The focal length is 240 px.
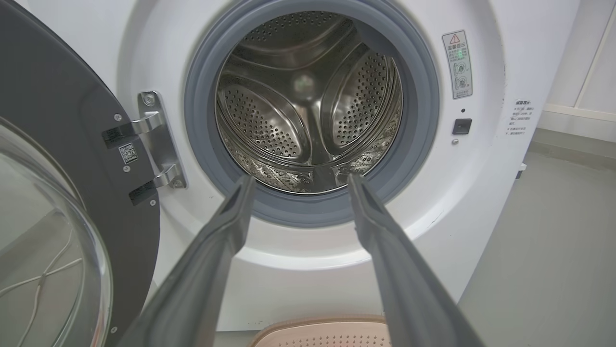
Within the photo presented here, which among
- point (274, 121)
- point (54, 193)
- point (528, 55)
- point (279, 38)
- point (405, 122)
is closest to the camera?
point (54, 193)

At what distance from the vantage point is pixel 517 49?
26.4 cm

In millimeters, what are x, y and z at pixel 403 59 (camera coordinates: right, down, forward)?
(121, -134, 293)

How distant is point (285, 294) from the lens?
1.524 ft

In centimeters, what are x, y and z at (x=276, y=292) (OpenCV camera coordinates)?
(-5.6, 24.5, 46.1)

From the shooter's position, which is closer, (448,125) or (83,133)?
(83,133)

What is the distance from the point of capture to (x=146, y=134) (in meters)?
0.320

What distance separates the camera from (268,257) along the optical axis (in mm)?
430

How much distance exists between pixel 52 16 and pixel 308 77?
1.692ft

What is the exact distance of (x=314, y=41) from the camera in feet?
2.006

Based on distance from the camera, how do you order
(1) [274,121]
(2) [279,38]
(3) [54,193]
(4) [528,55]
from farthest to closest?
(1) [274,121]
(2) [279,38]
(4) [528,55]
(3) [54,193]

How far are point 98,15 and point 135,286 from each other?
1.051 ft

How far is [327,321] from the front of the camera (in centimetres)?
43.1

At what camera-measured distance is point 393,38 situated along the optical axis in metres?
0.274

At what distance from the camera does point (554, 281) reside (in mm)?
604

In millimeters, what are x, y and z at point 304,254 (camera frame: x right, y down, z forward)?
(-3, 161, 436)

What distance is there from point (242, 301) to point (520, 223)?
0.943 meters

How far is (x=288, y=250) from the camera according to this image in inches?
16.99

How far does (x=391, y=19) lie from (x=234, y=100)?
1.764 feet

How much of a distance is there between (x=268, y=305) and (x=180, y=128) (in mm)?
384

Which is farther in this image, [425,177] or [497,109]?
[425,177]

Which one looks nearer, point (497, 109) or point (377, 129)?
point (497, 109)

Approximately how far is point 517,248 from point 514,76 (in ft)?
2.301
